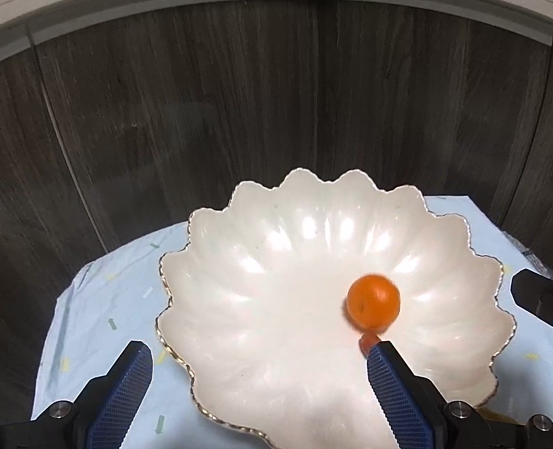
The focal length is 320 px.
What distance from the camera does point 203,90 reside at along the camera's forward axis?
39.9 cm

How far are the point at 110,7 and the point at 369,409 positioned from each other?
0.45 m

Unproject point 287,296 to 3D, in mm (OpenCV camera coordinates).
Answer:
(10, 66, 288)

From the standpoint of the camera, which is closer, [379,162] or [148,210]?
[148,210]

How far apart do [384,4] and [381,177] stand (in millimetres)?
304

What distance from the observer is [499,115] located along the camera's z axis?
0.34 metres

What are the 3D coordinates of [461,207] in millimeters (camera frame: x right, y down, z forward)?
(254, -29, 388)

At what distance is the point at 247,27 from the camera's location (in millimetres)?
397

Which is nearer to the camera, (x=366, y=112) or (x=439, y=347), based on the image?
(x=439, y=347)

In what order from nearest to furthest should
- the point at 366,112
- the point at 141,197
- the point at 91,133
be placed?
the point at 91,133
the point at 141,197
the point at 366,112

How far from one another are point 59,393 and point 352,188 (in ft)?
1.14

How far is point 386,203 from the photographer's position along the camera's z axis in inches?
12.70

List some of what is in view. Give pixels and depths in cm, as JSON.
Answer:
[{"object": "white scalloped bowl", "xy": [263, 270], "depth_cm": 30.7}, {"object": "light blue cloth", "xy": [97, 312], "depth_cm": 27.3}, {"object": "small round orange fruit", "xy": [373, 301], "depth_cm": 23.6}]

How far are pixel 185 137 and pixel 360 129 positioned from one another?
301mm

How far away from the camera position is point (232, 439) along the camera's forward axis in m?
0.19

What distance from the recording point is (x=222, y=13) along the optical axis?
0.36m

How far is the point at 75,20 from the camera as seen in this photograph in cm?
23.7

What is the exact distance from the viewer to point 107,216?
1.223 feet
